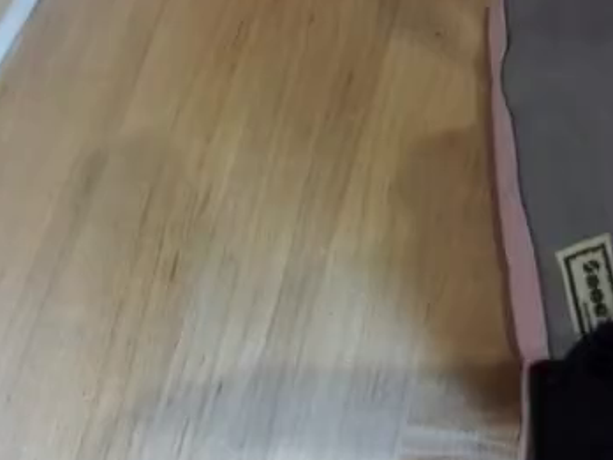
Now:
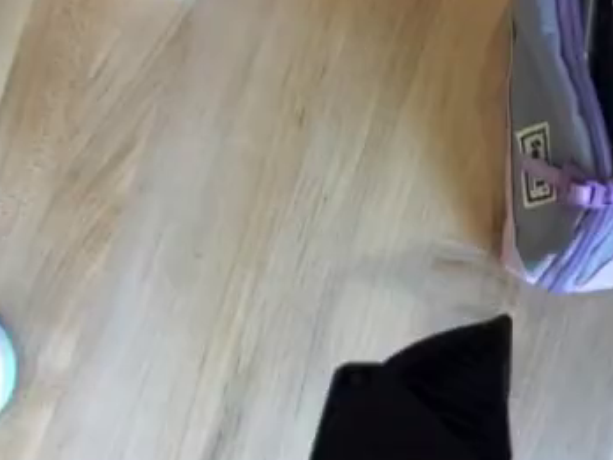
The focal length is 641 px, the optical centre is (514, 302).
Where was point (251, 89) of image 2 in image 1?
[87, 233]
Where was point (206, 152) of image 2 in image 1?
[9, 337]
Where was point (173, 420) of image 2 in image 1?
out of view
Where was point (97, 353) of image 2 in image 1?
out of view
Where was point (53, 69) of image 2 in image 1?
out of view
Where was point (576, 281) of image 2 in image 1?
out of view
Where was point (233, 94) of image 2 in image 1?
[57, 243]
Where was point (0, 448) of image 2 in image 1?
out of view
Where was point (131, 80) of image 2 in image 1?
out of view
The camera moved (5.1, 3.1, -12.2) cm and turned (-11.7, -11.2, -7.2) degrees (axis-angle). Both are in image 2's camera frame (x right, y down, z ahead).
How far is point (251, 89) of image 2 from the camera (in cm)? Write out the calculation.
In image 1: (87, 233)
Lens distortion: small
Without the rotation = (87, 233) rotated by (11.7, 11.2, 7.2) degrees = (252, 66)
Disparity in y = 66 - 89 = -23 px
Pixels from centre = 66 - 302 = -236 px
Depth = (focal length × move down - pixels from centre × move ahead) / disparity = (641 × 3.1 - (-236) × (-12.2)) / (-23) = (1987.1 - 2879.2) / (-23) = -892.1 / (-23) = 38.8 cm
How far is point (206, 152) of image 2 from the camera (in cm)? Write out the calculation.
In image 1: (9, 337)
Lens distortion: small
Without the rotation = (9, 337) rotated by (11.7, 11.2, 7.2) degrees = (187, 159)
Disparity in x = 187 - 206 = -19 px
Pixels from centre = 187 - 514 = -327 px
Depth = (focal length × move right - pixels from centre × move ahead) / disparity = (641 × 5.1 - (-327) × (-12.2)) / (-19) = (3269.1 - 3989.4) / (-19) = -720.3 / (-19) = 37.9 cm
